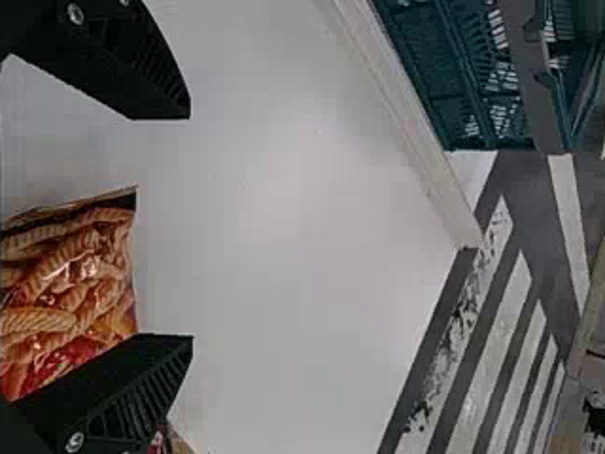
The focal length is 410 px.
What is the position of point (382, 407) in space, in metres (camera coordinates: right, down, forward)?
(0.107, 0.241, 0.538)

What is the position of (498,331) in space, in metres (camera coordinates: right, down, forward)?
(1.523, 0.819, 3.059)

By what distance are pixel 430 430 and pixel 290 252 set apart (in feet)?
8.285

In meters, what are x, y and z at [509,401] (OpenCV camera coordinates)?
(1.885, 1.599, 3.562)

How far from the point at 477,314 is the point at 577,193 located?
8.505 ft

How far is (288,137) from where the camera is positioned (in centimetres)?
36.5

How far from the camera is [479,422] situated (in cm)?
306.6

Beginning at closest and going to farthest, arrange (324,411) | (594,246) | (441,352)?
(324,411)
(441,352)
(594,246)

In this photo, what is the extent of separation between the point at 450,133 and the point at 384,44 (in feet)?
0.627

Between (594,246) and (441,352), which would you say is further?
(594,246)

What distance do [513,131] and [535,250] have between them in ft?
11.479

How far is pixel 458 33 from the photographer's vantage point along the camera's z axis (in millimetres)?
390

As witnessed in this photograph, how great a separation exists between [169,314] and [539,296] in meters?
4.243

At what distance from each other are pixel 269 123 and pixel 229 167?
0.174ft

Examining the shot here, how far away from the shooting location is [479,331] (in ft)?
9.119

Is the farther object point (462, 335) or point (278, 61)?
point (462, 335)

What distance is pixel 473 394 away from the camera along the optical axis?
2.882 meters

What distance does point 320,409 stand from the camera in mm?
449

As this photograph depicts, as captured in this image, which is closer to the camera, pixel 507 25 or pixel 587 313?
pixel 507 25

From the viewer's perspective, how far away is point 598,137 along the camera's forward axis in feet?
15.183

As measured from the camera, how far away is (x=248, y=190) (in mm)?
346

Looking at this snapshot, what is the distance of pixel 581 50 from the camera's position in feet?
1.683

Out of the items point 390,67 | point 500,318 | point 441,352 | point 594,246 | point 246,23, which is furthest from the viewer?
point 594,246
